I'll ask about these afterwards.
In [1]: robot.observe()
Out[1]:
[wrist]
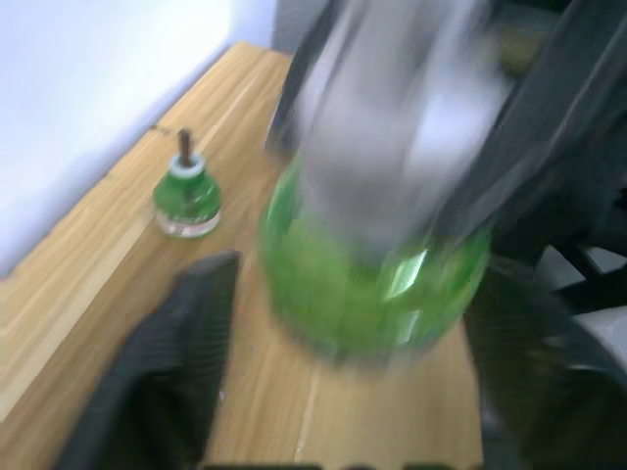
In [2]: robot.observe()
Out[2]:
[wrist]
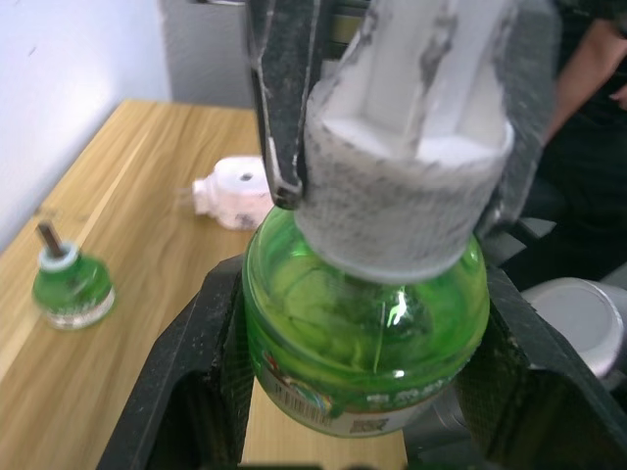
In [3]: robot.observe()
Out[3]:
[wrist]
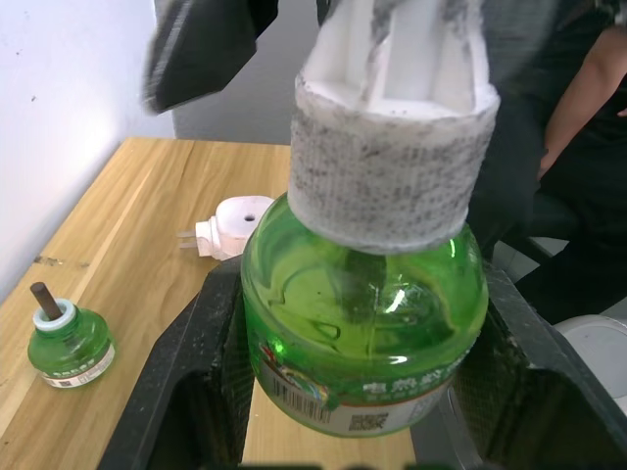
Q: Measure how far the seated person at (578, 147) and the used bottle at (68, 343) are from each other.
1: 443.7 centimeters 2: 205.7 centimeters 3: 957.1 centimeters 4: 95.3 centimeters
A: 4
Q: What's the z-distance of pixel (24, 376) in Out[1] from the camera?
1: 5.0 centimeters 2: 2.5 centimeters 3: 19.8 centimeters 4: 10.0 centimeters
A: 3
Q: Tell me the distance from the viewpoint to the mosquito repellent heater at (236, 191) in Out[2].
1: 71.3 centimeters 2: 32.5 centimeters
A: 2
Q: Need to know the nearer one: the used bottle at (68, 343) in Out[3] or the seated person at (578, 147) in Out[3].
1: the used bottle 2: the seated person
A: 1
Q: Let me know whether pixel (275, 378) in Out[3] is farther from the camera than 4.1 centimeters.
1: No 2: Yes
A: 2
